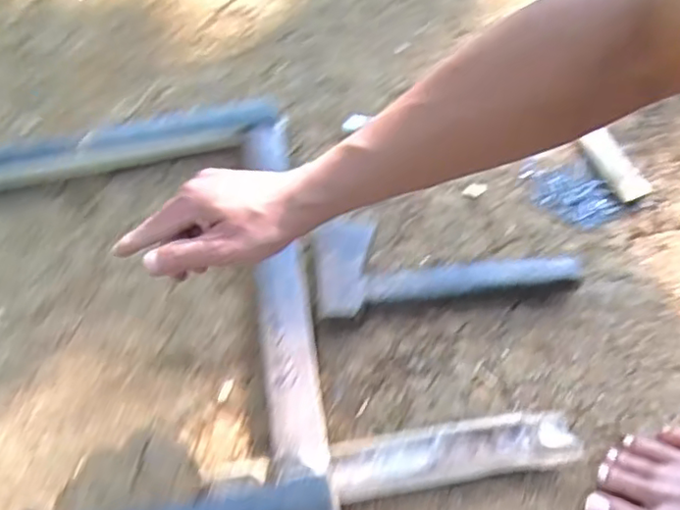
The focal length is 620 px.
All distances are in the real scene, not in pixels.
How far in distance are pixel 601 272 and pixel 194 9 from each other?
67.1cm

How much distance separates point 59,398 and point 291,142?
36.6cm

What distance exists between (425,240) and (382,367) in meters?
0.148

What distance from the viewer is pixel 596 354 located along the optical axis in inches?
22.55

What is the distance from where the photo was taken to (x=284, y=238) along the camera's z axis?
0.444 meters

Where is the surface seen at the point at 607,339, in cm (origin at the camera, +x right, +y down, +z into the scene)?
(25.4, 8.0, 57.7)

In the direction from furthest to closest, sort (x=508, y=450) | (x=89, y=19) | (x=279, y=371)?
(x=89, y=19)
(x=279, y=371)
(x=508, y=450)

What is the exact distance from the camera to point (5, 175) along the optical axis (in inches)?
28.81

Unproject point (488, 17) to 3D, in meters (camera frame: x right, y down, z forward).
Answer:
(0.204, -0.327, 0.845)

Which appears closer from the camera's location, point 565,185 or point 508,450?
point 508,450

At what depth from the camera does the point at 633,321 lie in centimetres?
58.9

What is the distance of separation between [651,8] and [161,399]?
20.52 inches

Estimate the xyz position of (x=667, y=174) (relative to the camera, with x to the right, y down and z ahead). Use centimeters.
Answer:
(37.1, -9.2, 68.6)

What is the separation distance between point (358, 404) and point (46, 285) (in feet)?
1.196

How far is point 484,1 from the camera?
85.5 cm

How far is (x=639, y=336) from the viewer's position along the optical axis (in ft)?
1.901

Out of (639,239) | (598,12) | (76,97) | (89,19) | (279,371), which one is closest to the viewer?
(598,12)

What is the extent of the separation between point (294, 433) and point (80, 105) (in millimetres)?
547

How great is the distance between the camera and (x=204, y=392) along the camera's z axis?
603 mm

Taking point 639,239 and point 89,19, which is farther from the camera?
point 89,19

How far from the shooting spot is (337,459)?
53.1cm

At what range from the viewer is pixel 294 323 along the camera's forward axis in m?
0.585

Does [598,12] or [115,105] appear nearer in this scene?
[598,12]
